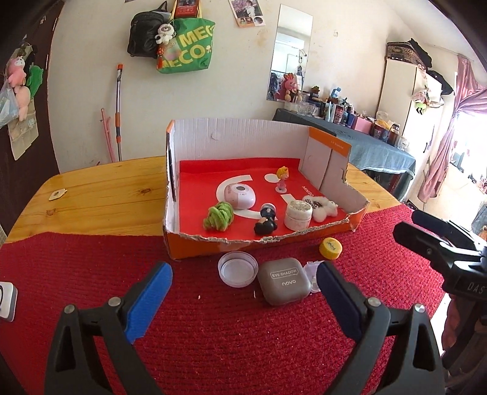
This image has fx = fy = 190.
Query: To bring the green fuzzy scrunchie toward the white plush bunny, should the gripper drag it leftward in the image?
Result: no
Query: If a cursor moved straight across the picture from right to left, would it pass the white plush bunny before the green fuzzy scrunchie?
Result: yes
